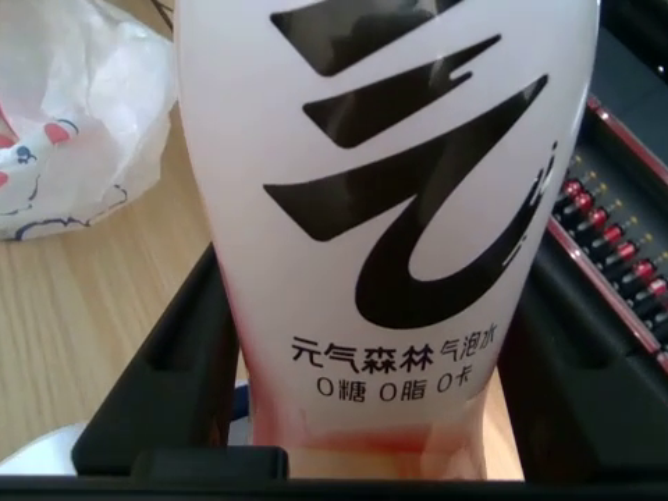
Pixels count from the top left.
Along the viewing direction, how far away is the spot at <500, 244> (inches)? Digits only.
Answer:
2.8
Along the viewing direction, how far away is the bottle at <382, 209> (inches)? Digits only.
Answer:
2.5
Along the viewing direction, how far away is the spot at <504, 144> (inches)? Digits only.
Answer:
2.4
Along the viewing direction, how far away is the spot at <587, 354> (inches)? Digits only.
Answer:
3.2
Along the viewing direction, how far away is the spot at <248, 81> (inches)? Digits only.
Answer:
2.2
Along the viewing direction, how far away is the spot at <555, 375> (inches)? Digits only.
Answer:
3.0
